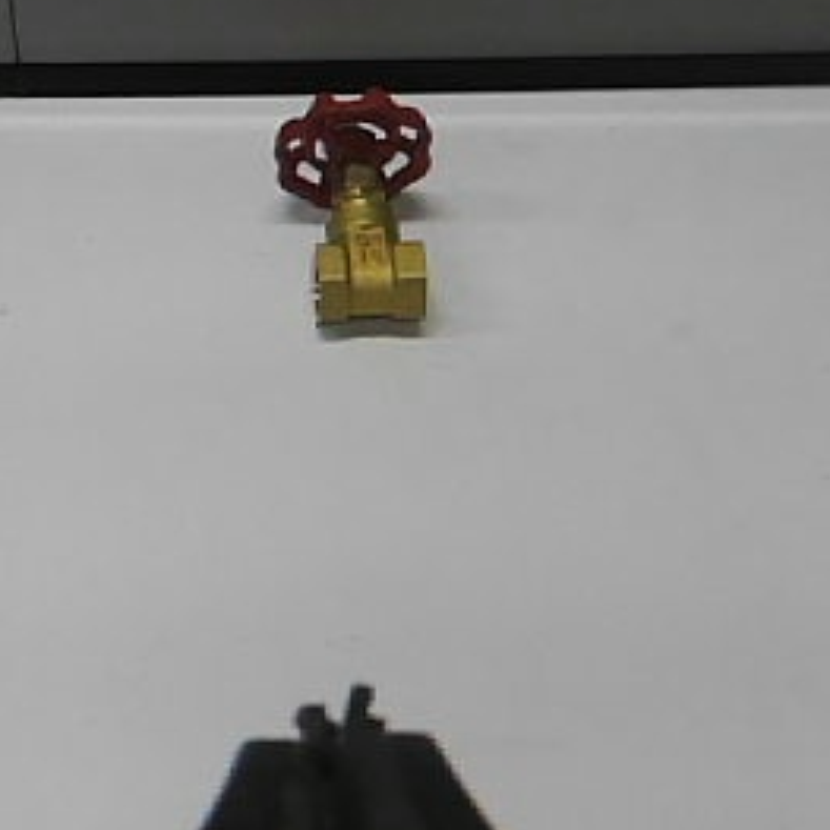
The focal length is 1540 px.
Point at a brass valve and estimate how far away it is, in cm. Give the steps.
Location: (358, 146)
Edge pixels: (353, 96), (353, 323)
Size in pixels = 323 - 96 = 227 px
Physical size ≈ 7.5 cm
Depth = focal length × physical size / size in pixels = 1540 × 7.5 / 227 = 50.9 cm
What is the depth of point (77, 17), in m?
0.553
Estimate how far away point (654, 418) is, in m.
0.463
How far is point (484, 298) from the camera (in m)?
0.499
